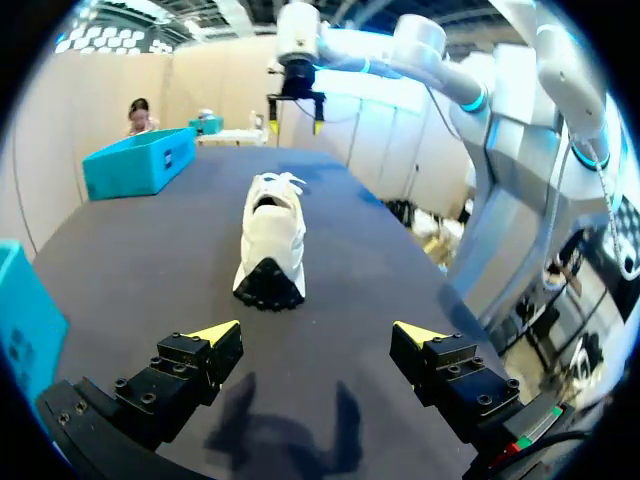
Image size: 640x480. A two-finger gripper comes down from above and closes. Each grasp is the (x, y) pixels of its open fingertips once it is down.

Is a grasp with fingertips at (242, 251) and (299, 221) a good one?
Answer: Yes

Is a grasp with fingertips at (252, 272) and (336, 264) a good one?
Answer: No

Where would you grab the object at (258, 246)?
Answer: [[236, 233], [308, 232]]

